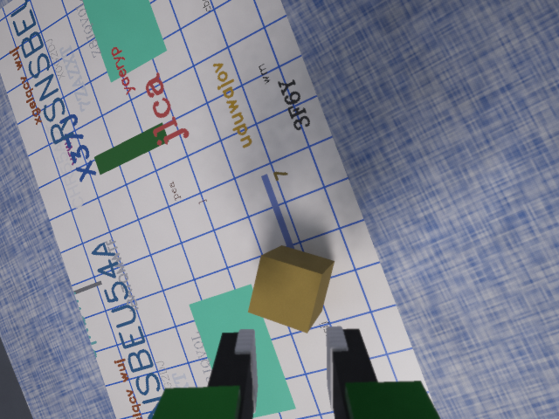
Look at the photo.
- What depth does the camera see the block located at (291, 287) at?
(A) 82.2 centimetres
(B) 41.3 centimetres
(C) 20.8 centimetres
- C
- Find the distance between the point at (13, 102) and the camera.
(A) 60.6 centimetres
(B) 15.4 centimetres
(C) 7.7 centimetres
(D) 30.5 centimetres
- D
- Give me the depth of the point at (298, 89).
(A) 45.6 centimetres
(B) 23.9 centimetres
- B
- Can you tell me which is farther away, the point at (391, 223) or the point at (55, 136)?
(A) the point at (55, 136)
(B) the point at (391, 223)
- A
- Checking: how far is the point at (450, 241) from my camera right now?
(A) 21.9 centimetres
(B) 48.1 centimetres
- A
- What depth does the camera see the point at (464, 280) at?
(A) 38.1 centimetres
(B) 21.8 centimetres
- B
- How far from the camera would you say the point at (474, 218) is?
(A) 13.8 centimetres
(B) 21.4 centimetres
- B
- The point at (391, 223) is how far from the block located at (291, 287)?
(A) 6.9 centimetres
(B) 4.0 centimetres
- A
